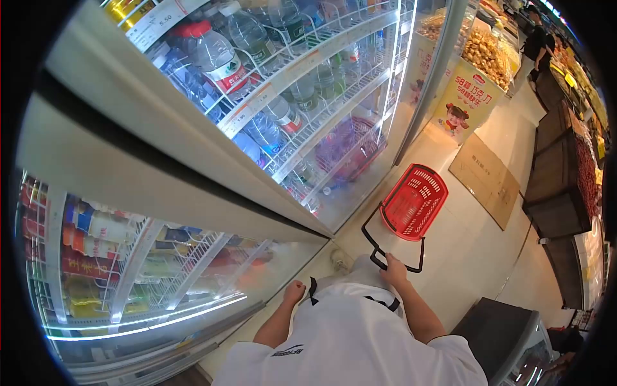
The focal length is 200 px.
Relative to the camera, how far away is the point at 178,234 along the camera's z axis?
1.567ft

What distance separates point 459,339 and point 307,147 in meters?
0.64

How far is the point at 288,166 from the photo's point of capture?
1.903 feet

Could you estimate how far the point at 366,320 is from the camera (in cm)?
32.2

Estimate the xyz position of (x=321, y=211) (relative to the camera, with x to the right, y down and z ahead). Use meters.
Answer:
(0.034, 0.085, 1.123)

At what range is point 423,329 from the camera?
0.37 m

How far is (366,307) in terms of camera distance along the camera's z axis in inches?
14.62

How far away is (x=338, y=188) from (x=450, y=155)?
1.15m

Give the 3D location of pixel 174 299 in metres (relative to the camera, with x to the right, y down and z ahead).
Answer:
(-0.541, 0.393, 0.536)

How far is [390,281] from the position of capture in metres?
0.58

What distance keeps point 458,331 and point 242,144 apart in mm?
2288

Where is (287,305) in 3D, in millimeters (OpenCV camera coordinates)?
(-94, 361, 582)

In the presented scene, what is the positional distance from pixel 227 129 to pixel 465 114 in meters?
1.70

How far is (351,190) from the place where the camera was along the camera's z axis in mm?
1239

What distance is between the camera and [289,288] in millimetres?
704

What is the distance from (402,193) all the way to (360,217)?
1.227ft

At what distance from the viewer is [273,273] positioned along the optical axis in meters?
1.08
